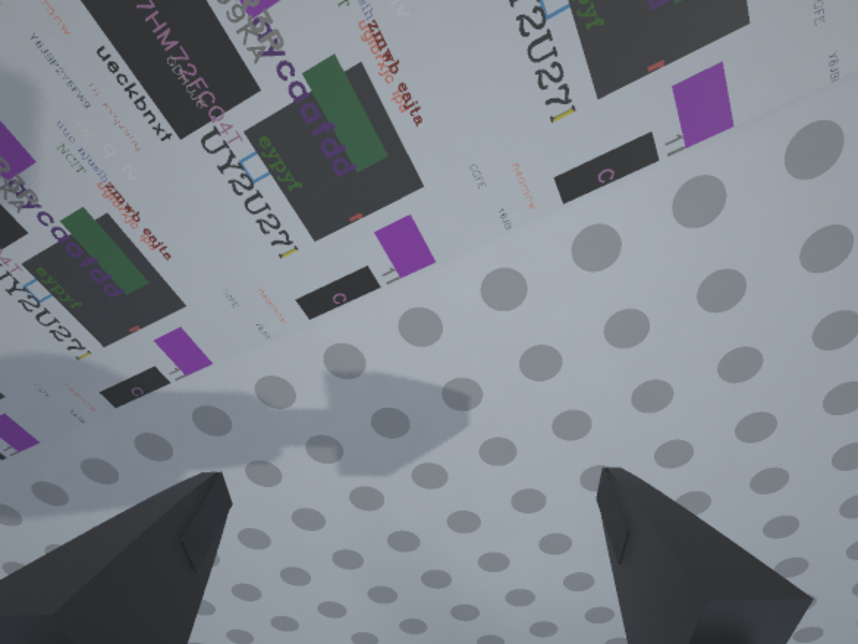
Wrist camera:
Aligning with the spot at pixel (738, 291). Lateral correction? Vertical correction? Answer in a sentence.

To center the spot at pixel (738, 291) on the tool axis, the gripper moves 89 mm to the right and 36 mm up.

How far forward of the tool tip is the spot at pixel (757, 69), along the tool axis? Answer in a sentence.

The along-axis distance from the fingertips to the spot at pixel (757, 69) works out to 34 mm.

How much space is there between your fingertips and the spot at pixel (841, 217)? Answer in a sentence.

The Euclidean distance from the gripper fingertips to the spot at pixel (841, 217) is 127 mm.

